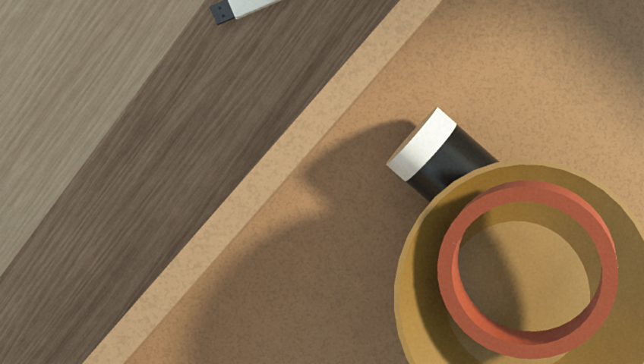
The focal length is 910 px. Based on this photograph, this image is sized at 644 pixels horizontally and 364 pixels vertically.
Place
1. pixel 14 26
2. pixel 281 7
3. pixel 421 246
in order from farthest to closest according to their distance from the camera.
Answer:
pixel 14 26
pixel 281 7
pixel 421 246

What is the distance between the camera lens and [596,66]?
560 mm

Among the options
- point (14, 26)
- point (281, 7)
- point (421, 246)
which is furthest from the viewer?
point (14, 26)

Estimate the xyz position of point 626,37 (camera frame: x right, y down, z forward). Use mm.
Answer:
(188, -89, 559)

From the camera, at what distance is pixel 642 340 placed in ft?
1.64

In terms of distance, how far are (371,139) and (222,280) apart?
0.419 ft

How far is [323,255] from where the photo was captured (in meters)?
0.56

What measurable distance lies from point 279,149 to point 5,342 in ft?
0.91

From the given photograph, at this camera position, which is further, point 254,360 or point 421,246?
point 254,360

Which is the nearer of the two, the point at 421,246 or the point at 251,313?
the point at 421,246

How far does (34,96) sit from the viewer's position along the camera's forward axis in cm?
146.9

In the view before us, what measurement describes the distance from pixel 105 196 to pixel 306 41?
159 mm

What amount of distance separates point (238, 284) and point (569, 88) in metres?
0.24

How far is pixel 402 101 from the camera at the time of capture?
0.56 metres

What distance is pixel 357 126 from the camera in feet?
1.84

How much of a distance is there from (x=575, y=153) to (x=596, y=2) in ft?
0.31

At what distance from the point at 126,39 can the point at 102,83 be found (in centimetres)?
8.0

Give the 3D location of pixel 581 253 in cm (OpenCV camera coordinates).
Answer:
(14.8, 4.1, 51.6)

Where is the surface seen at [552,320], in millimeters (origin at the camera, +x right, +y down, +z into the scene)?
(130, 78, 511)

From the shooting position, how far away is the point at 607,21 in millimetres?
559

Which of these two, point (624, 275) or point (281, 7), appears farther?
point (281, 7)

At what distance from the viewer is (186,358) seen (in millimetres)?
567

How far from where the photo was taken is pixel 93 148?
147.2cm
